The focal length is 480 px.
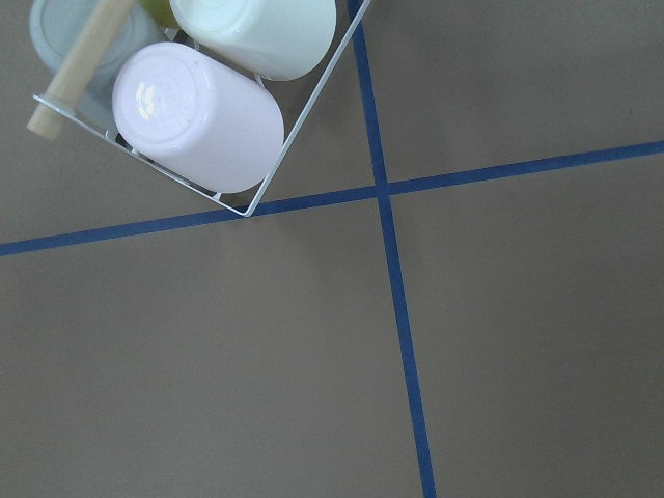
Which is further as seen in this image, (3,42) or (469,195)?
(3,42)

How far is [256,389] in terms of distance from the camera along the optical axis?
387 mm

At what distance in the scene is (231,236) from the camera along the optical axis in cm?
39.4

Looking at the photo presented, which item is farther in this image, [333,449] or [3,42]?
[3,42]

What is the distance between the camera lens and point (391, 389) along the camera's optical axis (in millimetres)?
382

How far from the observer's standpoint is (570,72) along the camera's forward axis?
1.267 ft

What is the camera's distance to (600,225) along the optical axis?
37.9 centimetres

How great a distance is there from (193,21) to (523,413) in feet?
1.157

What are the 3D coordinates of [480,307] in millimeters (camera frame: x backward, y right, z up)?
(-381, 117, -44)

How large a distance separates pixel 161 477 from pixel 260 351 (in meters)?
0.130

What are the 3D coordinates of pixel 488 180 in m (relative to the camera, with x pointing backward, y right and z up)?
(-0.386, 0.124, 0.057)

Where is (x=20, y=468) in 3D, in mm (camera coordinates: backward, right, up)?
(-394, -257, -178)

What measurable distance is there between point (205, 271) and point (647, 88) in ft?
1.258

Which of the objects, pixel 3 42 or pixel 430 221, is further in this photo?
pixel 3 42

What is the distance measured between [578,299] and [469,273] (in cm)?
8.6

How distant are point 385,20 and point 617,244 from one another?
0.258 m

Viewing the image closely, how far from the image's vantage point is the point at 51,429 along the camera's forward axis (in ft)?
1.294

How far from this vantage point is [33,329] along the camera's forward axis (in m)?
0.399

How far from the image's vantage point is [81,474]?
39.1cm

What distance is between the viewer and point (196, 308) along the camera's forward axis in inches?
15.46

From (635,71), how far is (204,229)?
369mm
